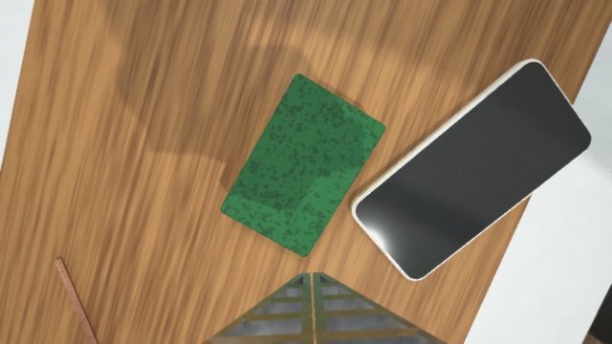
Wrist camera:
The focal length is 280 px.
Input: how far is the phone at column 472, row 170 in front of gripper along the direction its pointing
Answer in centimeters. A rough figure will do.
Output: 6 cm
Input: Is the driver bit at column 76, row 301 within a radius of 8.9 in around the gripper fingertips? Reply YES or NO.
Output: YES
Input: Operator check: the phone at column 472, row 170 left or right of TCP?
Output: right
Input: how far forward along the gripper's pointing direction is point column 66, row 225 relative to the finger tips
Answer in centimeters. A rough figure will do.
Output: 7 cm
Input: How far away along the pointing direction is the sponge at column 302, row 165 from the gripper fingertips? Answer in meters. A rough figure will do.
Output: 0.04 m
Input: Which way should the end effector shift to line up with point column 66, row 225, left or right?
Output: left
